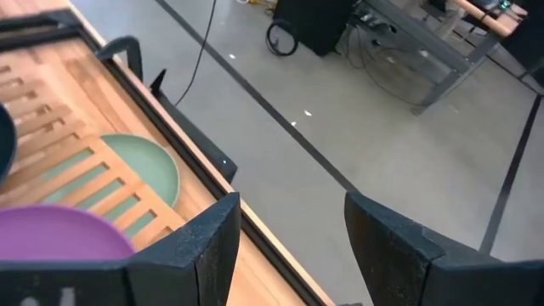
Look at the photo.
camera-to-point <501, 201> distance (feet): 7.0
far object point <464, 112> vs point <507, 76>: point <507, 76>
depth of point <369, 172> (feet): 6.2
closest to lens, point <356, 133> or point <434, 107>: point <356, 133>
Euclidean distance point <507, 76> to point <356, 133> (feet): 9.8
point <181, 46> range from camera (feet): 6.5
